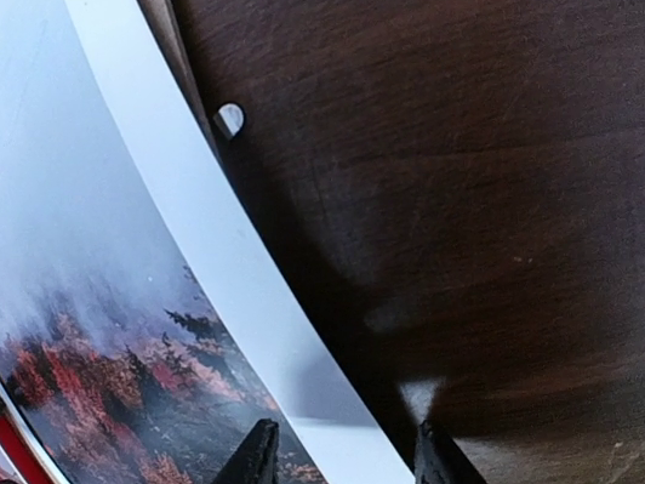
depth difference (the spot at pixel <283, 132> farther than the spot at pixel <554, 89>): 0.9 in
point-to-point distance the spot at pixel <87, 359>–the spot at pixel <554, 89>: 7.0 in
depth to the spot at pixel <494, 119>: 2.7 in
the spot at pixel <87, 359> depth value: 5.7 in
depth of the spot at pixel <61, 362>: 6.2 in
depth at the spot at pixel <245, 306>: 3.9 in
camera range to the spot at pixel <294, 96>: 3.2 in
